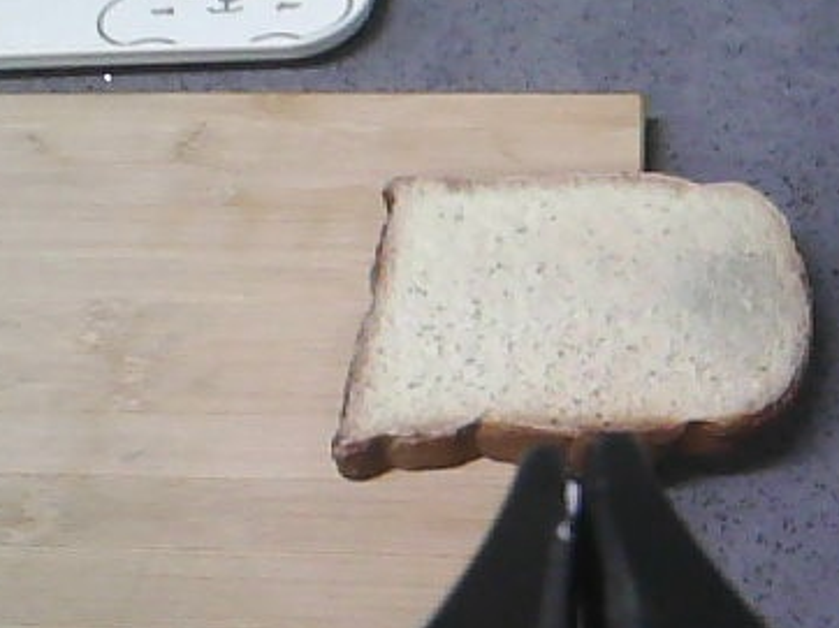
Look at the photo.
Prompt: Which way, up or down in the image, would the bread have to slide to end up at the cutting board located at column 100, row 520?
Response: down

Prompt: The cutting board located at column 100, row 520 stays where it is. Does the bread need to be moved left or right to reach it?
Response: left

Prompt: If the fingers spread to 200 millimeters, is the bread narrow enough for them? True or false?
Response: true

